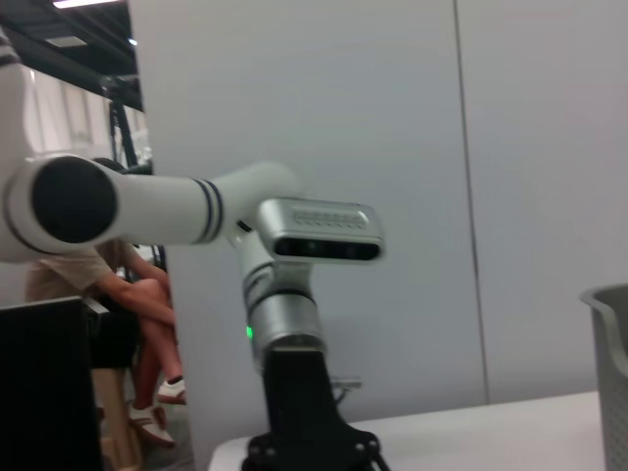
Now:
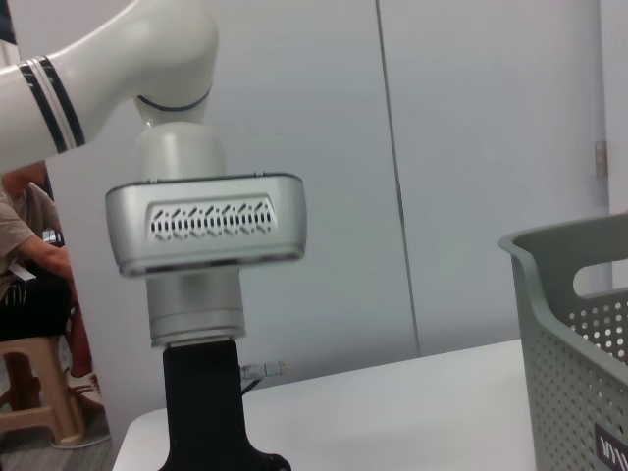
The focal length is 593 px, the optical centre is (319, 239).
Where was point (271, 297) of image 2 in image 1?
[349, 338]
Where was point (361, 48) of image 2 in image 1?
[444, 115]
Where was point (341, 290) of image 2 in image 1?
[415, 336]
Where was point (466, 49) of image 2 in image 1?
[542, 118]
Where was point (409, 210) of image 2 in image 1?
[483, 263]
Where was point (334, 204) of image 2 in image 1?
[411, 254]
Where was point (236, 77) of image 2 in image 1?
[330, 137]
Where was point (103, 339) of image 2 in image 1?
[195, 368]
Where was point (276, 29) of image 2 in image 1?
[367, 97]
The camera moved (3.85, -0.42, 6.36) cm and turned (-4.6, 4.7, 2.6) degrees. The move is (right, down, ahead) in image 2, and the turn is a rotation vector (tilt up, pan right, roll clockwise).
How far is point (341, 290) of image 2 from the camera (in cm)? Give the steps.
In image 1: (415, 336)
Lens distortion: small
With the camera's turn undone = (415, 336) rotated by (4.6, -4.7, -2.6) degrees = (368, 284)
Disparity in x = 368 − 341 = 27 px
Pixels from centre = 368 − 319 = 49 px
Depth = (focal length × move right − pixels from centre × move ahead) ÷ disparity = (593 × 3.85 − 49 × 6.36) ÷ 27 = (2283.05 − 311.64) ÷ 27 = 1971.41 ÷ 27 = 73.0 cm
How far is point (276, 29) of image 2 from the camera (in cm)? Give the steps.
In image 1: (367, 97)
Lens distortion: small
With the camera's turn undone = (367, 97) rotated by (4.6, -4.7, -2.6) degrees = (311, 45)
Disparity in x = 311 − 276 = 35 px
Pixels from centre = 311 − 319 = -8 px
Depth = (focal length × move right − pixels from centre × move ahead) ÷ disparity = (593 × 3.85 − (-8) × 6.36) ÷ 35 = (2283.05 − (-50.88)) ÷ 35 = 2333.93 ÷ 35 = 66.7 cm
